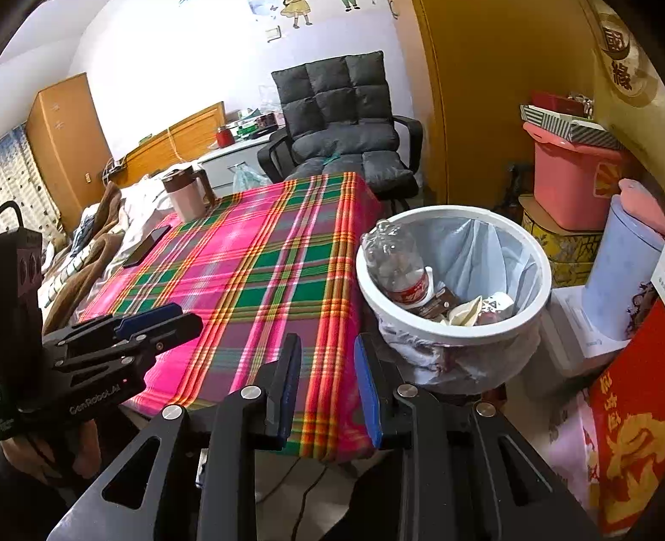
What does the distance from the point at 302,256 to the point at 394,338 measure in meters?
0.167

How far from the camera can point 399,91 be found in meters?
1.098

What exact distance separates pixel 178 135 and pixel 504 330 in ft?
6.180

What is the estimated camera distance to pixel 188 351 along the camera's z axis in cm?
25.6

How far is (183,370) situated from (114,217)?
5.194ft

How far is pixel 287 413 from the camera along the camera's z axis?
7.7 centimetres

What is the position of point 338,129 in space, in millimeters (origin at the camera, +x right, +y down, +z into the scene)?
(26, -536, 894)

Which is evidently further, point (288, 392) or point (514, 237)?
point (514, 237)

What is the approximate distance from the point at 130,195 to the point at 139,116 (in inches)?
29.71

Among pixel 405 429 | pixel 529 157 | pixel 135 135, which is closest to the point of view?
pixel 405 429

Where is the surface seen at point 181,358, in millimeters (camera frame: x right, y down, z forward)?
(-171, 99, 249)

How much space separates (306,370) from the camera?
0.215m

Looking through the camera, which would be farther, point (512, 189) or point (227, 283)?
point (512, 189)

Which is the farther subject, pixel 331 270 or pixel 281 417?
pixel 331 270

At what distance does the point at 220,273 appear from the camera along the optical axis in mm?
366

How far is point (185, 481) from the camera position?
45 mm

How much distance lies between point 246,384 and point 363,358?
0.530 ft

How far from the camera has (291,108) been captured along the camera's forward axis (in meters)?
0.849

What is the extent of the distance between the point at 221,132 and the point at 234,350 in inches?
43.95

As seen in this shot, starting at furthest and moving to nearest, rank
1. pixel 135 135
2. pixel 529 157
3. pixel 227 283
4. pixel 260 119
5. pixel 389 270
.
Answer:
1. pixel 135 135
2. pixel 260 119
3. pixel 529 157
4. pixel 227 283
5. pixel 389 270

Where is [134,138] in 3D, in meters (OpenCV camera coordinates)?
(-1.577, -1.080, 1.451)

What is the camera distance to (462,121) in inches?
19.58

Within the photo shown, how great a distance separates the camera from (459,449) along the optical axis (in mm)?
60
